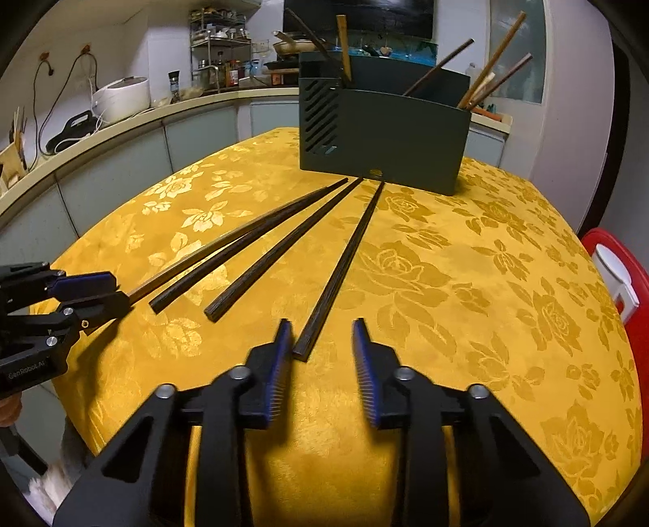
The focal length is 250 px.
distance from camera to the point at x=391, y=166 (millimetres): 282
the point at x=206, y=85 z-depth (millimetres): 986
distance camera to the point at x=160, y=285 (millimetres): 153
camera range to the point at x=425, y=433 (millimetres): 51
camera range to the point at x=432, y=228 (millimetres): 217
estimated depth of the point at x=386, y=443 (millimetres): 87
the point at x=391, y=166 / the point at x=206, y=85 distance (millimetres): 1326
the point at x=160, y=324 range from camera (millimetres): 128
